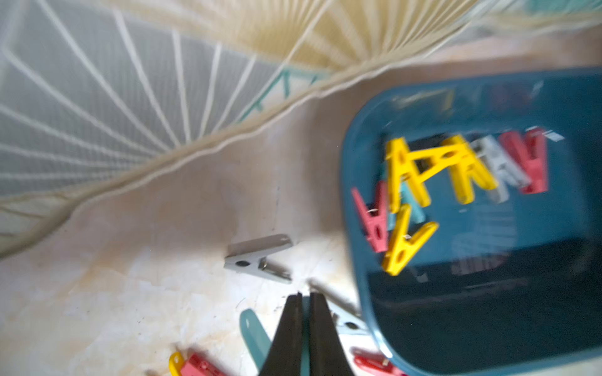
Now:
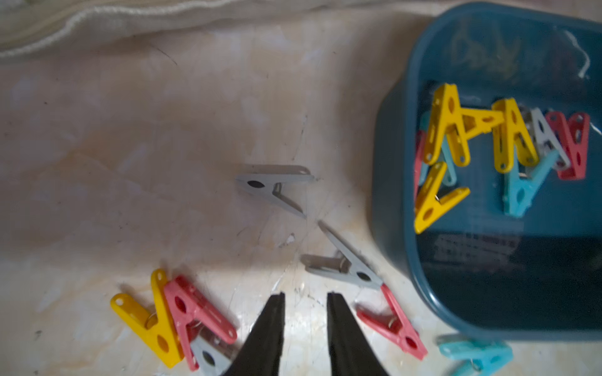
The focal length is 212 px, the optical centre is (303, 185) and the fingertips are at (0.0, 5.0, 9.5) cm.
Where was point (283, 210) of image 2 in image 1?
[271, 279]
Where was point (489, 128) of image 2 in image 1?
[442, 167]
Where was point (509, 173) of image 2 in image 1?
[473, 200]
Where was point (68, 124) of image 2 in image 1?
[86, 245]
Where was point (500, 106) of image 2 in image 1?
[450, 142]
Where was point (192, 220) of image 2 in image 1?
[196, 303]
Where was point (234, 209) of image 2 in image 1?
[230, 286]
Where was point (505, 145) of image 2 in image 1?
[460, 180]
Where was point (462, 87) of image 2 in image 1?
[411, 132]
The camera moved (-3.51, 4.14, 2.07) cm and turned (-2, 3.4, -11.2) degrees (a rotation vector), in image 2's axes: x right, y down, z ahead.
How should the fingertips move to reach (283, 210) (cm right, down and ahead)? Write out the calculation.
Same point in image 1: (271, 279)
Lens distortion: small, but non-square pixels can throw off triangulation
Depth ≈ 15.8 cm
Right of the camera ≈ -1.5 cm
Down from the camera ≈ 1.7 cm
From the fingertips = (right, down, depth) − fingertips = (-1.5, 1.7, 15.8) − (0.0, 5.0, 9.5) = (-1.5, -3.3, 6.3) cm
Between the fingers? no
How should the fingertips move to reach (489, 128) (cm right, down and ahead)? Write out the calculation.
Same point in image 1: (442, 167)
Lens distortion: small
Without the rotation = (442, 167) rotated by (2, -3.4, 11.2) degrees = (426, 186)
Parallax in x = 426 − 489 = -63 px
Pixels from centre = 426 − 303 = 123 px
Depth = (focal length × move right − pixels from centre × move ahead) ÷ parallax = (212 × (-3.51) − 123 × 2.07) ÷ (-63) = (-744.12 − 254.61) ÷ (-63) = -998.73 ÷ (-63) = 15.9 cm
Right of the camera ≈ 14.0 cm
Down from the camera ≈ -4.0 cm
From the fingertips = (right, down, depth) − fingertips = (14.0, -4.0, 15.9) − (0.0, 5.0, 9.5) = (14.0, -9.0, 6.4) cm
Between the fingers? no
